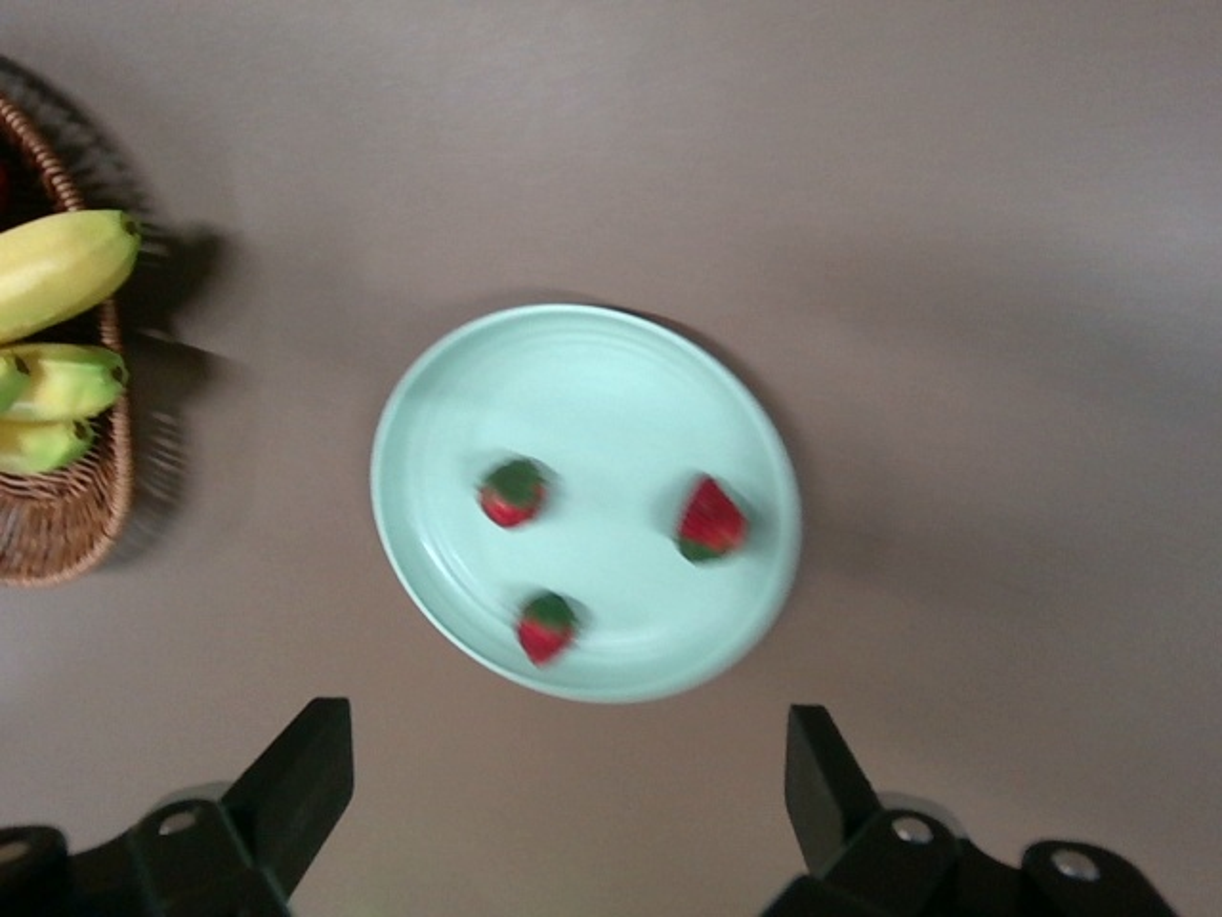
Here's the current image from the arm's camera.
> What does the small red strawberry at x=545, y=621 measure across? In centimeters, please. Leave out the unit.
3.0
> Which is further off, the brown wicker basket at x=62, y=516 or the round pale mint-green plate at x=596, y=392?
brown wicker basket
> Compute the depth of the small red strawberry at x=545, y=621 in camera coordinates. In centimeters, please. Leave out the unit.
36.7
